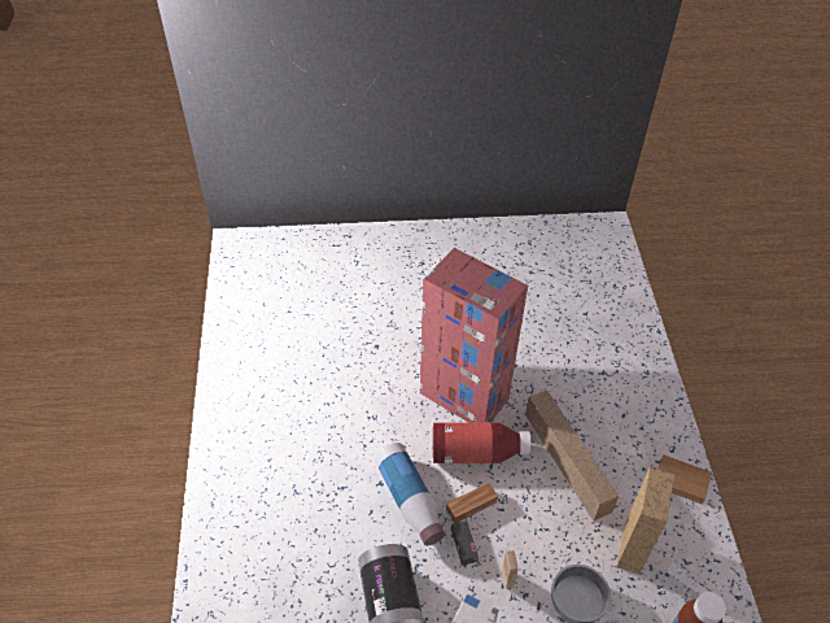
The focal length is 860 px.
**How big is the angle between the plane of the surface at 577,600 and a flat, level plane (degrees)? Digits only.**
0

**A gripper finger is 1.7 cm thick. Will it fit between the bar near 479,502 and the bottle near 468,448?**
yes

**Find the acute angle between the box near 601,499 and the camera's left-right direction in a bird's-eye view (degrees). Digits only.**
65

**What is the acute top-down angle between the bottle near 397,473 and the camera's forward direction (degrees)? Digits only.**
27

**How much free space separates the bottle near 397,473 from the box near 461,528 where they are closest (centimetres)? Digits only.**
1.3

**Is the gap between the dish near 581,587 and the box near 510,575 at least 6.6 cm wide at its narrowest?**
no

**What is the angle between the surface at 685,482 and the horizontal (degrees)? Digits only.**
0

